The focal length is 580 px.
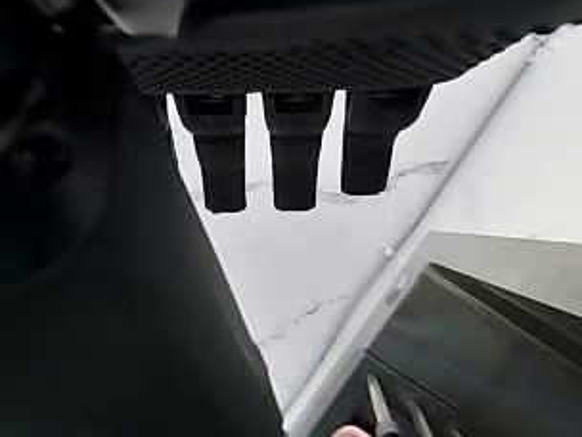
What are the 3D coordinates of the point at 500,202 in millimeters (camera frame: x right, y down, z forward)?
(161, -12, 462)

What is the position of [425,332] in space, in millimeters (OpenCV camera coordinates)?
(77, 66, 336)

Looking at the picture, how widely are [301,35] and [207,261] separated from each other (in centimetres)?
2.6

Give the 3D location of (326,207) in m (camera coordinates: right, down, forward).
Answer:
(0.032, -0.010, 0.557)

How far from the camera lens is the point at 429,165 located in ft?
1.805

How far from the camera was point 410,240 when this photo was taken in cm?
55.2

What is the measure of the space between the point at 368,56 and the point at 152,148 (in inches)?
1.16

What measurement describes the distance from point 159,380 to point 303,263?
50.3 centimetres

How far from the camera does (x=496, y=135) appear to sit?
542 millimetres

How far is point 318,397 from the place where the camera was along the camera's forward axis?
552 millimetres

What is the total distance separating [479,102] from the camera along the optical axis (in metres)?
0.546

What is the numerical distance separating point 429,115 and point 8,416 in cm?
53.3

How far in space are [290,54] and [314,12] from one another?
13mm

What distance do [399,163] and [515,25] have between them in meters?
0.498

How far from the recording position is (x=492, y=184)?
1.696 ft

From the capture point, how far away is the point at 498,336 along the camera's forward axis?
26.0cm

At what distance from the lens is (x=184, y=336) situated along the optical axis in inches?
2.27

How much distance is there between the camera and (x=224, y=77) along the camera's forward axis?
77 mm
